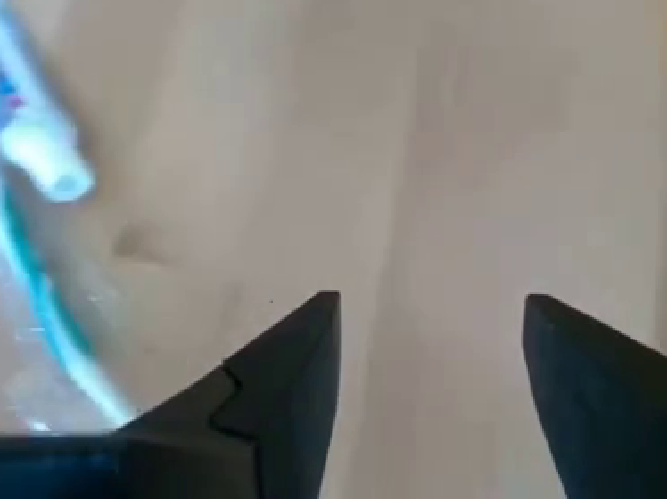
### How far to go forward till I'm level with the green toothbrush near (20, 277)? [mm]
Approx. 85 mm

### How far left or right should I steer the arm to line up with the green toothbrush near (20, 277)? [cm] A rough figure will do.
Left by 14 cm

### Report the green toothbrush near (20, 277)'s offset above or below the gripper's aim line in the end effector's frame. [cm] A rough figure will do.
Down by 3 cm

